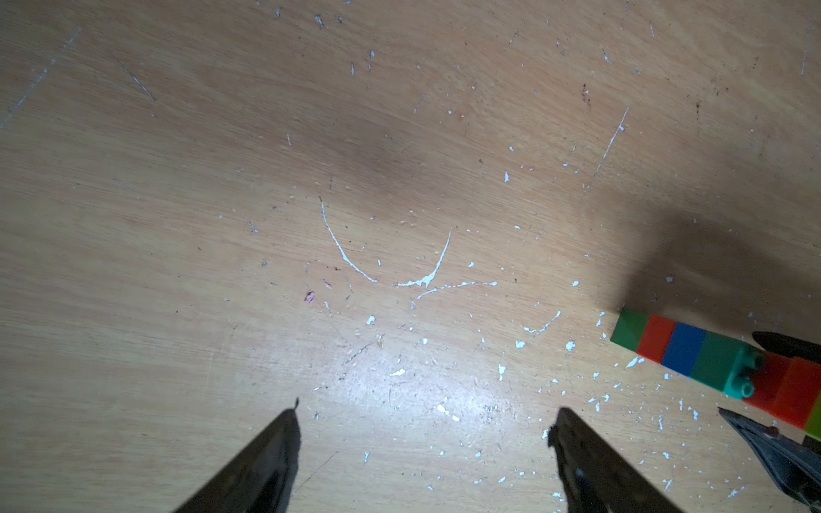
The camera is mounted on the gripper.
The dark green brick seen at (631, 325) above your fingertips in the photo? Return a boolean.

True.

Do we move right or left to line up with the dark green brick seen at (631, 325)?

Right.

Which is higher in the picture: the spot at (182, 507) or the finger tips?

The finger tips.

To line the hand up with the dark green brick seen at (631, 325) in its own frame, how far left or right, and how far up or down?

Right by 188mm and down by 74mm.

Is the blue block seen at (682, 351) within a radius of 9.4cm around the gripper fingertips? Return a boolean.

False

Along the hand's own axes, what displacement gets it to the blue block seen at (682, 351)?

Right by 183mm, down by 55mm and forward by 87mm.

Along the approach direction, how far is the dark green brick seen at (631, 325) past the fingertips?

~137mm.

